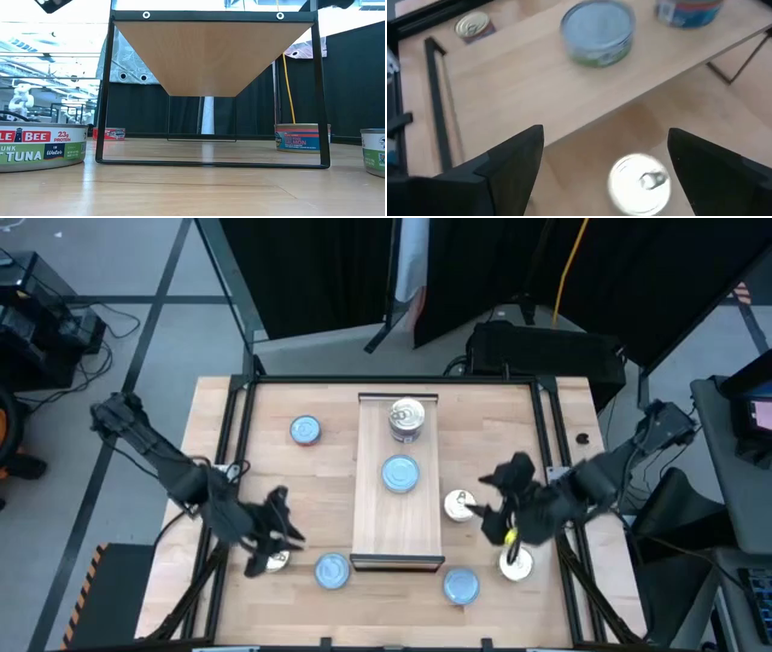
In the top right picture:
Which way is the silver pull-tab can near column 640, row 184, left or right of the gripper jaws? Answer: Right, judging by the image.
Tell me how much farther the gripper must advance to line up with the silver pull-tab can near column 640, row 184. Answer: 5.3 inches forward.
